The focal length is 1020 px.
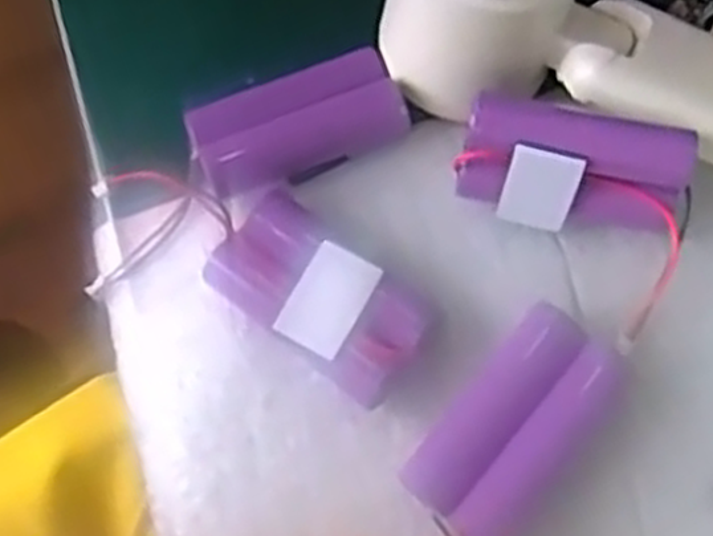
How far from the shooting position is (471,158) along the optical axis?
29.8 centimetres

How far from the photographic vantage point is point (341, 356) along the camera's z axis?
0.953 ft

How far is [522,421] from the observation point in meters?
0.28

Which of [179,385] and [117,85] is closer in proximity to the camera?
[179,385]

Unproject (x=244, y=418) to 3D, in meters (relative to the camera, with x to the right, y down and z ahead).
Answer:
(-0.033, 0.044, 0.302)

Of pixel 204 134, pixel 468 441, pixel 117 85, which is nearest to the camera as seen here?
pixel 468 441

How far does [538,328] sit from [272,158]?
98mm

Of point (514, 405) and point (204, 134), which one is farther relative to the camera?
point (204, 134)

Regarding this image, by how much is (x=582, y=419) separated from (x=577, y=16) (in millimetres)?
123

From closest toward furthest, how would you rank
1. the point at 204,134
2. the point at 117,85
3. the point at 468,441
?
1. the point at 468,441
2. the point at 204,134
3. the point at 117,85

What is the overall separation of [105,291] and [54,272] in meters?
0.48

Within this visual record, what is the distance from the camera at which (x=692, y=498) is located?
0.947 feet

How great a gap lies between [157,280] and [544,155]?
12.7cm

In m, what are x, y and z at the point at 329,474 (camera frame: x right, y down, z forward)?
(-0.008, 0.060, 0.298)

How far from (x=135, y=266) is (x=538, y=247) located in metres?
0.13

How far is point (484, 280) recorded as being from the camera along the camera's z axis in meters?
0.31

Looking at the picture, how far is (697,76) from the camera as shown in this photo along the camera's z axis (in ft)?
0.99

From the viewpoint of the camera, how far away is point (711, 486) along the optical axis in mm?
290

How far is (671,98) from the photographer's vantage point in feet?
0.98

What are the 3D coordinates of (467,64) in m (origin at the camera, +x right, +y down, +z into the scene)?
(0.034, -0.062, 0.308)

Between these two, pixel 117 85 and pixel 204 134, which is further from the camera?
pixel 117 85

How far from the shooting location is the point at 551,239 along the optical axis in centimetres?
31.3

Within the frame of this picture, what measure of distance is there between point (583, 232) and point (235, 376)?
0.379ft
